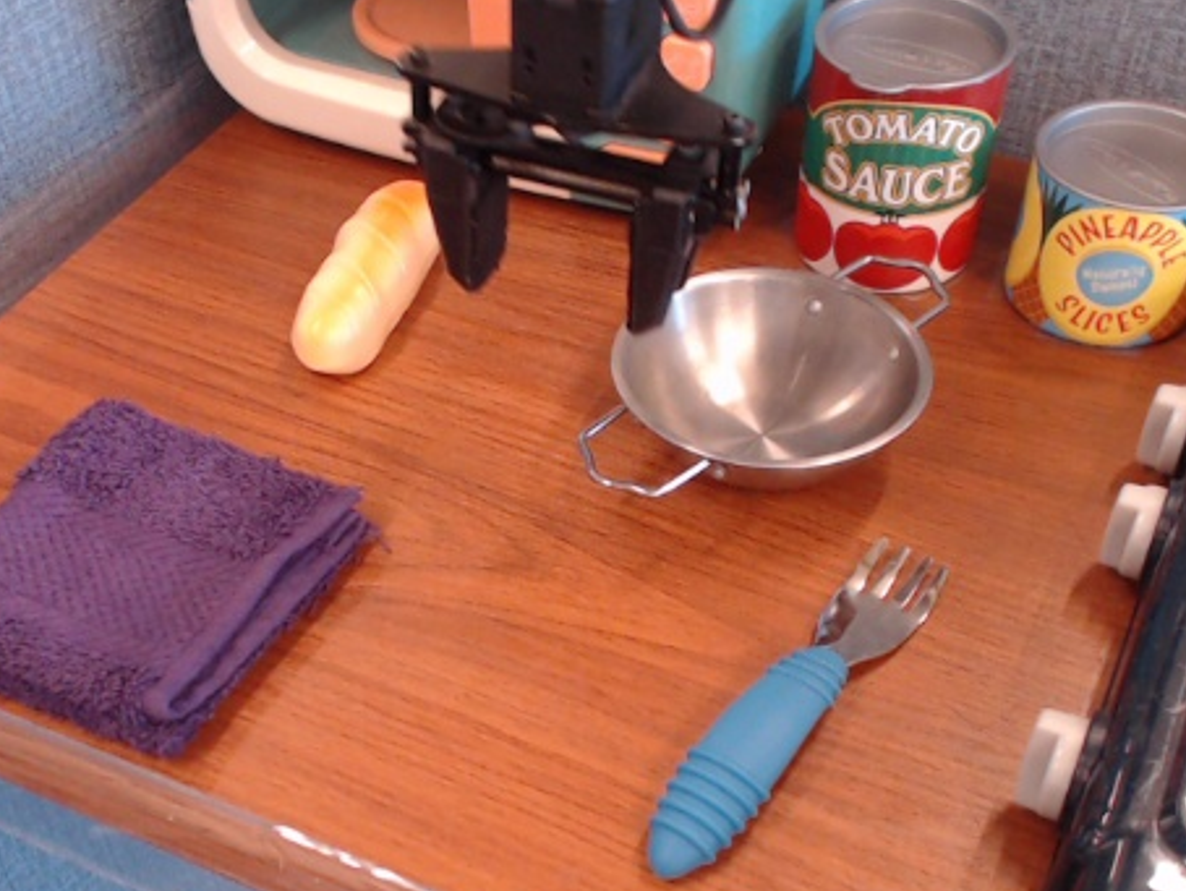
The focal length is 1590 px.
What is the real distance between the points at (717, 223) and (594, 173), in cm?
3.7
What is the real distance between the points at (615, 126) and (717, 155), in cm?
3.4
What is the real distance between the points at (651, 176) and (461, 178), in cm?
5.4
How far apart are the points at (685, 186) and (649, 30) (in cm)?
4.6
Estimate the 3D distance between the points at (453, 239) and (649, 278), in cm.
6.0
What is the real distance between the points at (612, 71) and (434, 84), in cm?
5.4
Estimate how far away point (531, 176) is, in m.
0.45
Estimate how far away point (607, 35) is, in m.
0.40
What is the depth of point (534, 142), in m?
0.45
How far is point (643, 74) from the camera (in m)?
0.44
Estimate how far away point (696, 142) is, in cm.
41.9
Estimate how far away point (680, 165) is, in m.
0.43
